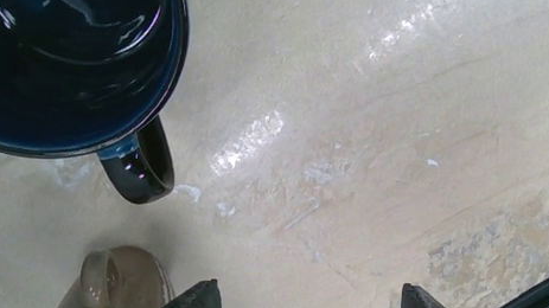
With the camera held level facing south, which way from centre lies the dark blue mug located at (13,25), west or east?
east
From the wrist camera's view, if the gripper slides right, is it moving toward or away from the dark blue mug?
away from
